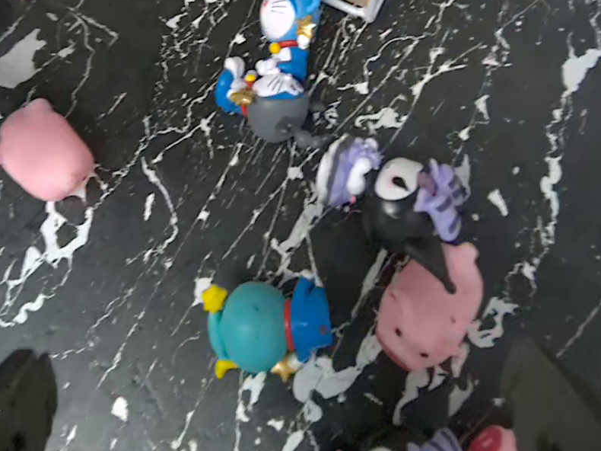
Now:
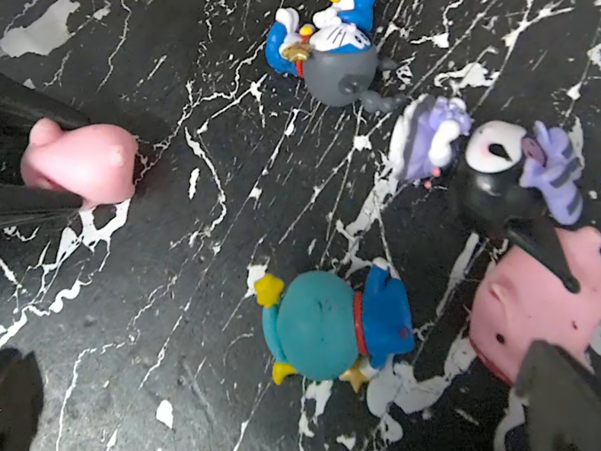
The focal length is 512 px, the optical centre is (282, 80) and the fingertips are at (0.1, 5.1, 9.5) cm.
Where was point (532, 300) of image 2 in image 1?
[423, 301]
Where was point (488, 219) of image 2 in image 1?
[390, 237]
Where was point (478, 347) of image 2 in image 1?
[383, 341]
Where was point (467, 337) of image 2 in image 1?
[375, 333]
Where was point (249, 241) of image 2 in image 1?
[196, 256]
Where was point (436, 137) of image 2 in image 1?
[353, 170]
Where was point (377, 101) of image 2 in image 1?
[308, 139]
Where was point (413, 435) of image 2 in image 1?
[330, 415]
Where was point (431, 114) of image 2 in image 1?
[350, 152]
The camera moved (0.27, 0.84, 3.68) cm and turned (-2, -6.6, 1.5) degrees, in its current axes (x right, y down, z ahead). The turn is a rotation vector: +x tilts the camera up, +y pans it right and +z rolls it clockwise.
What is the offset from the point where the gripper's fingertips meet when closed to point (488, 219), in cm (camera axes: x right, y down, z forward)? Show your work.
Same point in image 1: (390, 237)
Lens distortion: small
Without the rotation = (390, 237) rotated by (2, 6.6, -1.5) degrees = (456, 219)
Parallax in x = 456 − 488 = -32 px
Pixels from centre = 456 − 282 = 174 px
Depth = (focal length × move right − pixels from centre × move ahead) ÷ parallax = (512 × 0.27 − 174 × 3.68) ÷ (-32) = (138.24 − 640.32) ÷ (-32) = -502.08 ÷ (-32) = 15.7 cm
Right of the camera ≈ 6.3 cm
Down from the camera ≈ 4.0 cm
Offset = (right, down, depth) − fingertips = (6.3, 4.0, 15.7) − (0.1, 5.1, 9.5) = (6.2, -1.1, 6.2) cm
Between the fingers? no
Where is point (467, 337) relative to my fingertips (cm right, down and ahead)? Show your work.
Same point in image 1: (375, 333)
Lens distortion: small
Without the rotation = (375, 333) rotated by (2, 6.6, -1.5) degrees = (442, 315)
Parallax in x = 442 − 467 = -25 px
Pixels from centre = 442 − 282 = 160 px
Depth = (focal length × move right − pixels from centre × move ahead) ÷ parallax = (512 × 0.27 − 160 × 3.68) ÷ (-25) = (138.24 − 588.8) ÷ (-25) = -450.56 ÷ (-25) = 18.0 cm
Right of the camera ≈ 6.5 cm
Down from the camera ≈ 8.4 cm
Offset = (right, down, depth) − fingertips = (6.5, 8.4, 18.0) − (0.1, 5.1, 9.5) = (6.4, 3.3, 8.5) cm
Between the fingers? no
